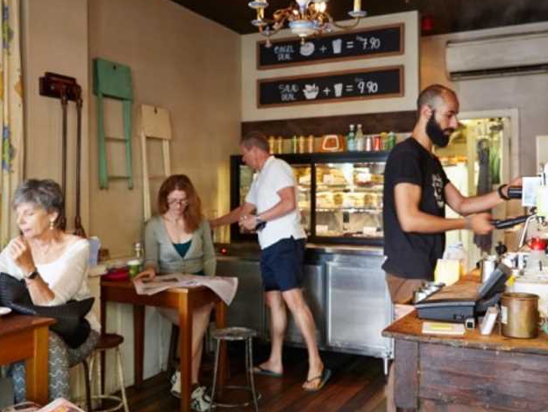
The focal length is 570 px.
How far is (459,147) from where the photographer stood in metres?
7.74

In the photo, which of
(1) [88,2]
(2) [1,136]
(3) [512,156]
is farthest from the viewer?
(3) [512,156]

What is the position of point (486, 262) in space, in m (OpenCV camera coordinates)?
(0.82, 0.22, 2.17)

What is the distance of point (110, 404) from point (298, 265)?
1.45 metres

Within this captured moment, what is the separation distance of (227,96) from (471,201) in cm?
299

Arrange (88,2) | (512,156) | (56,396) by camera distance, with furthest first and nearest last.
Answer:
(512,156), (88,2), (56,396)

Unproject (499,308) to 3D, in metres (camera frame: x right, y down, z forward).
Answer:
(0.64, 0.29, 1.59)

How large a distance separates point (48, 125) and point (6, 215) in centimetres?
62

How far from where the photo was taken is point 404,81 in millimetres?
4826

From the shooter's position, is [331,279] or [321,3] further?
[331,279]

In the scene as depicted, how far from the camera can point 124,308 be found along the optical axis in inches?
149

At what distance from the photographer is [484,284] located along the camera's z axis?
1.67 meters

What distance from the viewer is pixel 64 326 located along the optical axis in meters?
2.69

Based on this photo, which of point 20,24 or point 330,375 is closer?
point 20,24

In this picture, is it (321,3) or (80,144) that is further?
(80,144)

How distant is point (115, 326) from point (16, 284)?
116 cm

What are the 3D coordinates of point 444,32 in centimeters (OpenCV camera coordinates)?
(162, -165, 536)

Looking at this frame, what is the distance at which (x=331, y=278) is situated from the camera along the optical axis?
14.4 ft

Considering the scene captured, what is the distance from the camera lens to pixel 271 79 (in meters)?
5.41

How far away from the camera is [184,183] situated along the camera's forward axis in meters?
3.83

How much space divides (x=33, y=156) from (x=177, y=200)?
35.5 inches

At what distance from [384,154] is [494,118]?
58.1 inches

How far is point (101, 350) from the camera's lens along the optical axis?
3.35 meters
